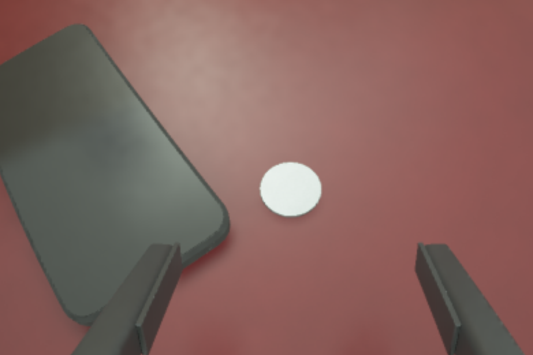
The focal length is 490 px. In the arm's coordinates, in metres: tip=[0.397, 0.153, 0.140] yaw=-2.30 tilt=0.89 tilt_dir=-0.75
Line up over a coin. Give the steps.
Coin: at (290, 190)
Where the gripper would land if lowered straight down: (293, 308)
Gap right in the image ≈ -0.002 m
Gap up in the image ≈ 0.045 m
Image right, in the arm's axes = (cos(yaw), sin(yaw)) = (cos(-2.30), sin(-2.30)) = (-0.666, -0.746)
Image up, in the arm's axes = (-sin(yaw), cos(yaw)) = (0.746, -0.666)
Move = gap right × image right + gap up × image up = -0.002 × (-0.666, -0.746) + 0.045 × (0.746, -0.666) = (0.035, -0.028) m
Goal = tip + move = (0.397, 0.153) + (0.035, -0.028) = (0.432, 0.125) m
Length of the move = √(0.035² + (-0.028)²) = 0.045 m
Lined up before moving (within 0.02 m)? 0.045 ≥ 0.02, so no
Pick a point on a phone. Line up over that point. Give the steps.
Phone: at (90, 169)
Where the gripper would land if lowered straight down: (293, 308)
Gap right in the image ≈ -0.080 m
Gap up in the image ≈ 0.049 m
Image right, in the arm's axes = (cos(yaw), sin(yaw)) = (cos(-2.30), sin(-2.30)) = (-0.666, -0.746)
Image up, in the arm's axes = (-sin(yaw), cos(yaw)) = (0.746, -0.666)
Move = gap right × image right + gap up × image up = -0.080 × (-0.666, -0.746) + 0.049 × (0.746, -0.666) = (0.090, 0.027) m
Goal = tip + move = (0.397, 0.153) + (0.090, 0.027) = (0.487, 0.180) m
Length of the move = √(0.090² + 0.027²) = 0.094 m
Lined up before moving (within 0.02 m)? 0.094 ≥ 0.02, so no
